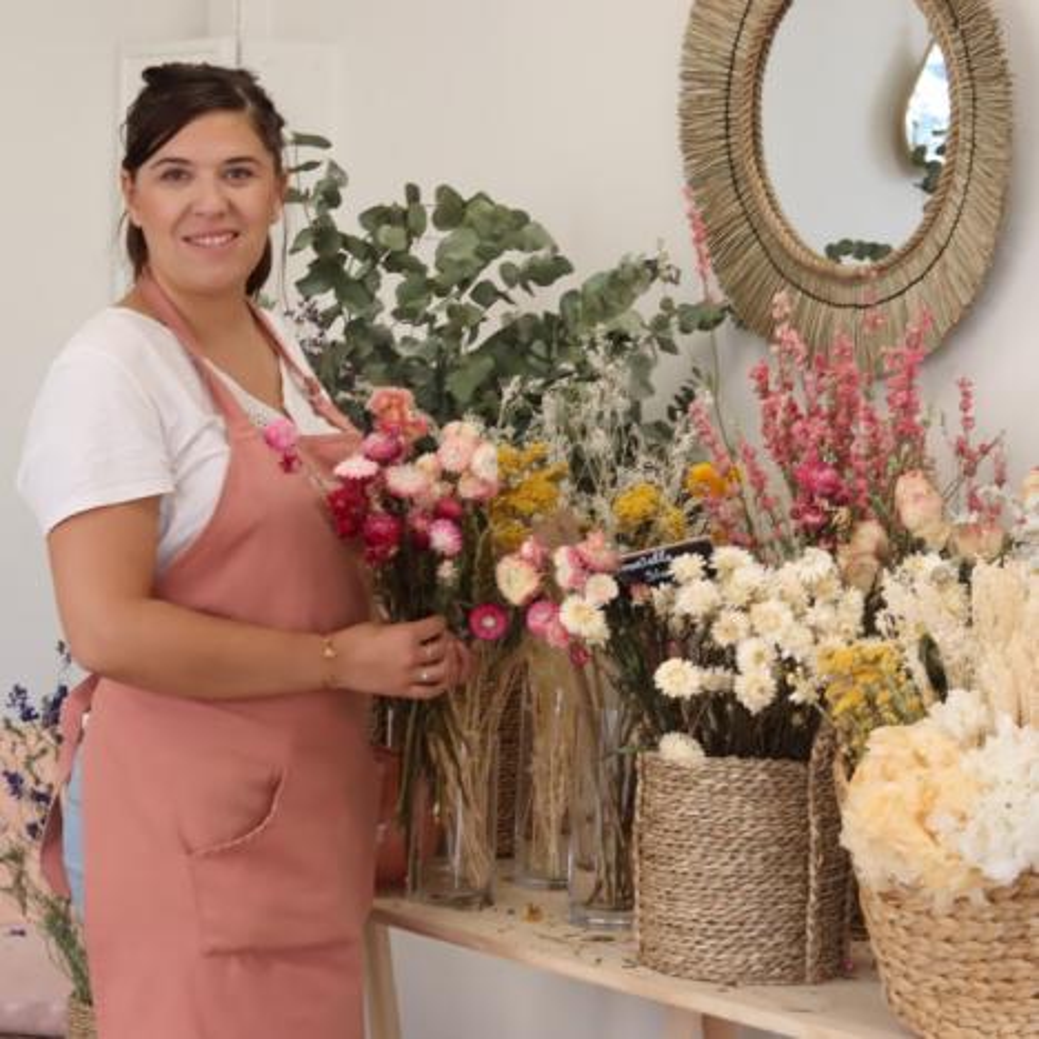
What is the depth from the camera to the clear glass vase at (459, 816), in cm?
294.2
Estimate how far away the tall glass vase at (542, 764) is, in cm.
294.2
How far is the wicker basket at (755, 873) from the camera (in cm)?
254.7
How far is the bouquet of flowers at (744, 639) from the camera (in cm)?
249.9
